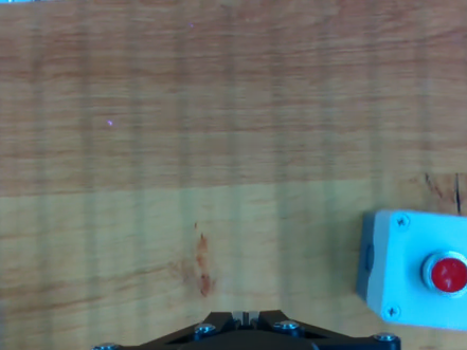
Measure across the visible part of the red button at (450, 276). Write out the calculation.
True size ≈ 2.1 cm
Edges: (450, 258), (450, 292)
Size in pixels = 292 - 258 = 34 px
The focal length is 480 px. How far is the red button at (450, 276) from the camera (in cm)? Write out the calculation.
Distance = focal length · true size / size in pixels = 480 · 2.1 / 34 = 29.6 cm
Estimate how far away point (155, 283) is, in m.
0.403
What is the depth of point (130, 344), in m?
0.403
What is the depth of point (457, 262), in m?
0.304
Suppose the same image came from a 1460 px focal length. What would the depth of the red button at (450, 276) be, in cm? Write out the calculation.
Distance = focal length · true size / size in pixels = 1460 · 2.1 / 34 = 90.2 cm
